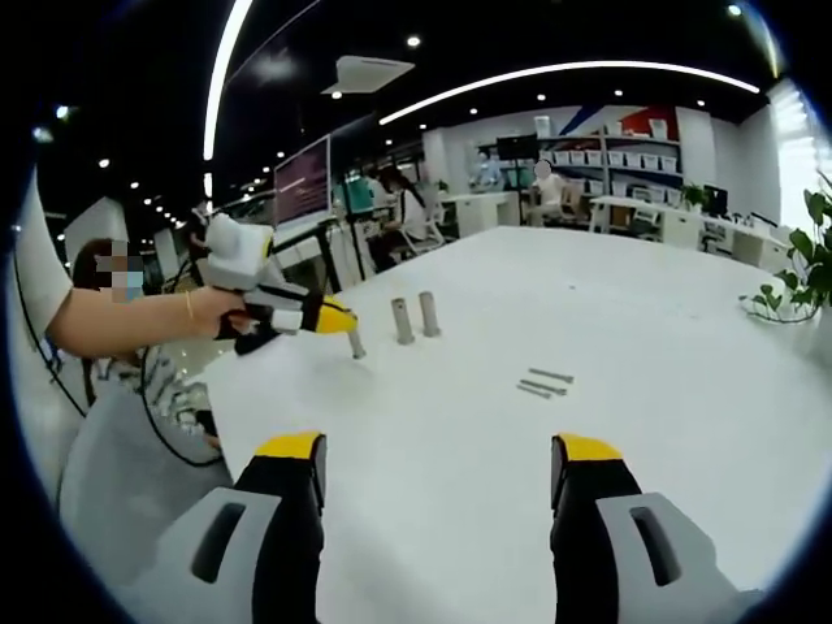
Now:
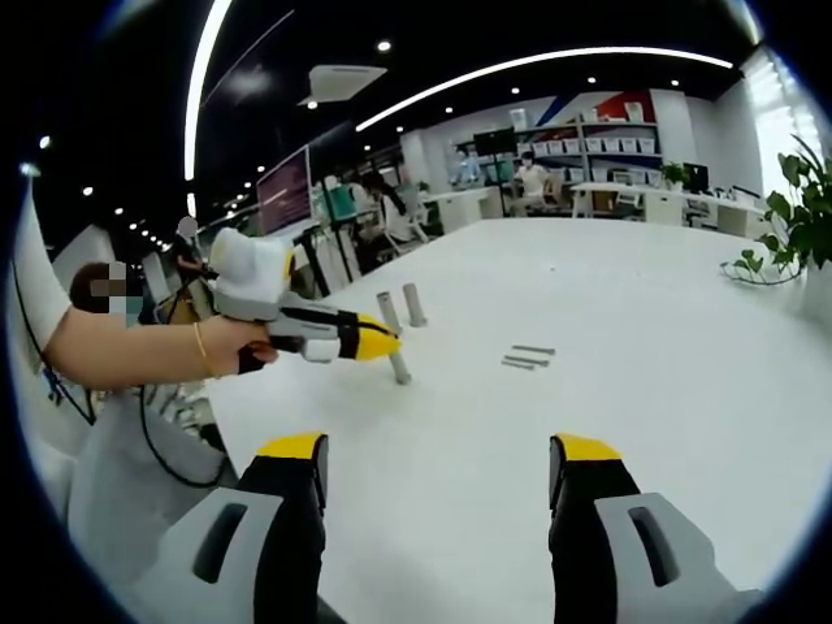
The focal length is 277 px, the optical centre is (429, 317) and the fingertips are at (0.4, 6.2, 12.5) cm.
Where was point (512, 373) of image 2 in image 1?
[528, 399]
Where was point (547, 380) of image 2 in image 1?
[564, 408]
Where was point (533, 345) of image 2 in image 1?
[551, 370]
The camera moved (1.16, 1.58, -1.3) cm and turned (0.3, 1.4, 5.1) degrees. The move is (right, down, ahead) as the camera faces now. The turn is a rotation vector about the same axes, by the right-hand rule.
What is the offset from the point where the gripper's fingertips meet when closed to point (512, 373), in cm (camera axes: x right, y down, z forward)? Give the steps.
Match in image 1: (528, 399)
Lens distortion: too large to triangulate
Depth ≈ 27.8 cm
Right of the camera ≈ 8.7 cm
Down from the camera ≈ 5.9 cm
Offset = (right, down, depth) - fingertips = (8.7, 5.9, 27.8) - (0.4, 6.2, 12.5) = (8.3, -0.3, 15.3) cm
Between the fingers? no
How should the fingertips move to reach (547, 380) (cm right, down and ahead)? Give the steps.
Match in image 1: (564, 408)
Lens distortion: too large to triangulate
Depth ≈ 25.6 cm
Right of the camera ≈ 11.9 cm
Down from the camera ≈ 6.3 cm
Offset = (right, down, depth) - fingertips = (11.9, 6.3, 25.6) - (0.4, 6.2, 12.5) = (11.5, 0.1, 13.1) cm
Between the fingers? no
